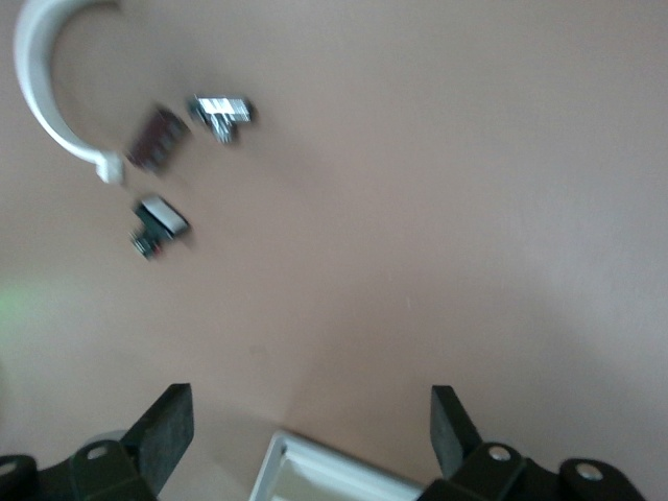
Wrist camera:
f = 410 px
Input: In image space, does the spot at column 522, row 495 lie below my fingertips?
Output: Yes
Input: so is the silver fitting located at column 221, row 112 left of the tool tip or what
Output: Yes
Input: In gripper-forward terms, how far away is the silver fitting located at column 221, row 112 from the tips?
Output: 233mm
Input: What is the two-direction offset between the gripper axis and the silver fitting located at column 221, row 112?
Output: Left by 99mm, then up by 178mm
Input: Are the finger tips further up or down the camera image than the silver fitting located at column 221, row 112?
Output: Down
